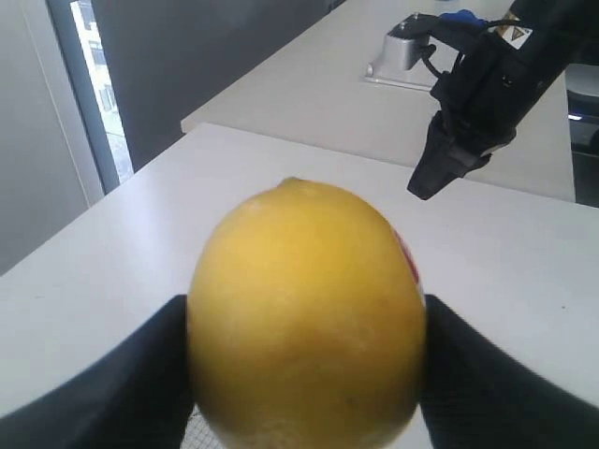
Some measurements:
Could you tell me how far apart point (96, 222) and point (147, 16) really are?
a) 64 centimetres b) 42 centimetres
a
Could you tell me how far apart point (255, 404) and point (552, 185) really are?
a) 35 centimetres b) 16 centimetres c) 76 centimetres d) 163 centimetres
c
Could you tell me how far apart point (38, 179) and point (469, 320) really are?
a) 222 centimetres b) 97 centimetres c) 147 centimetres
b
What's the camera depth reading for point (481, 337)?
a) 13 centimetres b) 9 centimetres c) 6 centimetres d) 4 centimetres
b
